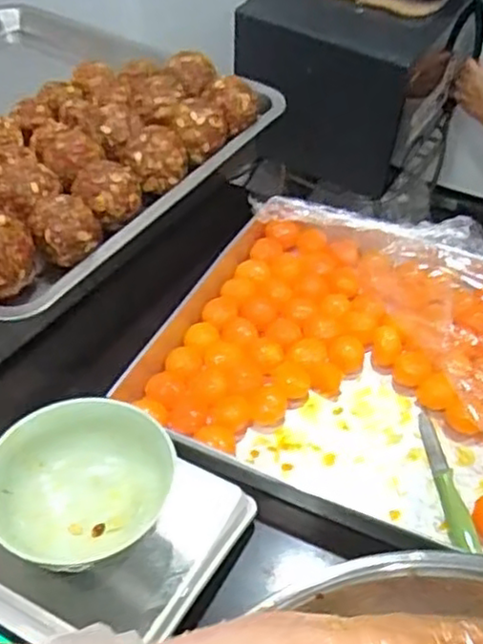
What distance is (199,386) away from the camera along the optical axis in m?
0.555

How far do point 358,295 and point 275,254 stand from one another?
9.2 cm

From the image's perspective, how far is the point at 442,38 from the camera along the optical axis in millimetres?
1464

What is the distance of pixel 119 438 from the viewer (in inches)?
17.46

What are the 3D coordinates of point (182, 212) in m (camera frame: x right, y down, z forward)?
(-0.060, -0.111, 0.757)

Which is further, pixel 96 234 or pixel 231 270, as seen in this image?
pixel 231 270

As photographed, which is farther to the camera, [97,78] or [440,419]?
[97,78]

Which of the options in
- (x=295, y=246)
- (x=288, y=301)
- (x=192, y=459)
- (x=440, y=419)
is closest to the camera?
(x=192, y=459)

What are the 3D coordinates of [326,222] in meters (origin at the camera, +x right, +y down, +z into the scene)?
(0.082, -0.091, 0.676)

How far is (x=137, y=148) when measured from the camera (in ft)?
2.080

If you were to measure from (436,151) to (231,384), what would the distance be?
49.24 inches

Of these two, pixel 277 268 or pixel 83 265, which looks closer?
pixel 83 265

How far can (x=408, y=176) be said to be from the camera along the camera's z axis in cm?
161.7

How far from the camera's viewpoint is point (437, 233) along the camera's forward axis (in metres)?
0.645

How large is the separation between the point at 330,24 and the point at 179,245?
906 mm

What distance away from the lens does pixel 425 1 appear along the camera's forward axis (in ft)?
4.553

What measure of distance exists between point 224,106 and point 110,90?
0.375ft

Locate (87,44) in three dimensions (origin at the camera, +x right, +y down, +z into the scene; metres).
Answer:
(-0.182, -0.325, 0.901)

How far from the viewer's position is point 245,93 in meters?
0.700

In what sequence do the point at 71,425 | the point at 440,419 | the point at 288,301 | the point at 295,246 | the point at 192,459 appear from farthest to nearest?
1. the point at 295,246
2. the point at 288,301
3. the point at 440,419
4. the point at 192,459
5. the point at 71,425

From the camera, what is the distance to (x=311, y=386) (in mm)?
564

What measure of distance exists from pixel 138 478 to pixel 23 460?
72 millimetres

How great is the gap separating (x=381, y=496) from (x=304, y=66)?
0.941 meters
